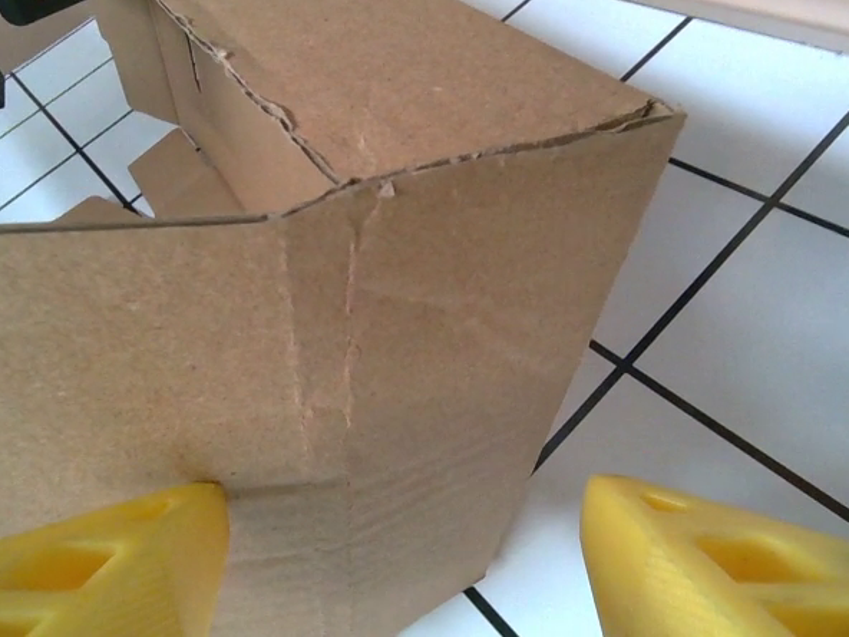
### To get the cardboard lid at pixel [350, 63] onto the box at pixel [350, 349], is the required image direction down or up?
down

### Is it true that advancing the gripper 9 centimetres would make its fingertips overshoot the cardboard lid at pixel [350, 63]? Return a boolean.
true

